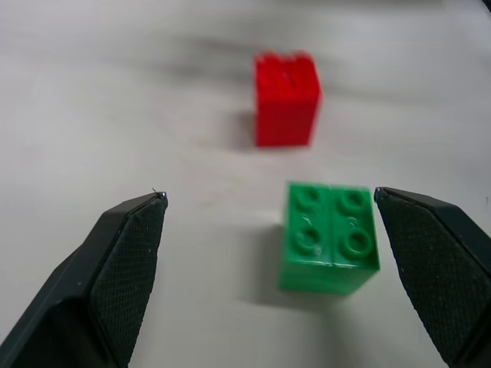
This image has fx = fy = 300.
Physically, the red cube is about 2 inches in length.
